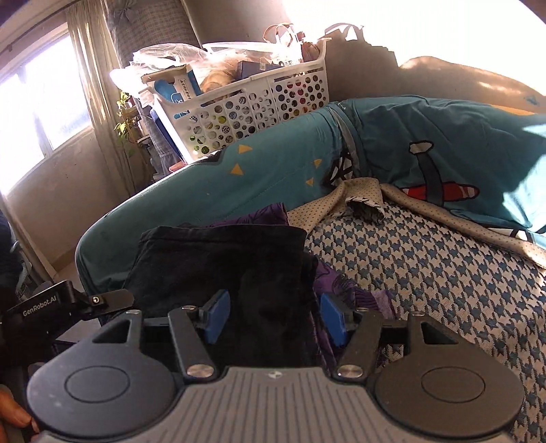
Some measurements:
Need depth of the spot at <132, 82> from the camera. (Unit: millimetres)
383
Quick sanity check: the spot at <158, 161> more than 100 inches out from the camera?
No.
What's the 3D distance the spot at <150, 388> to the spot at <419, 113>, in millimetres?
466
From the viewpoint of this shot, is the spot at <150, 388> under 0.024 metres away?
No.
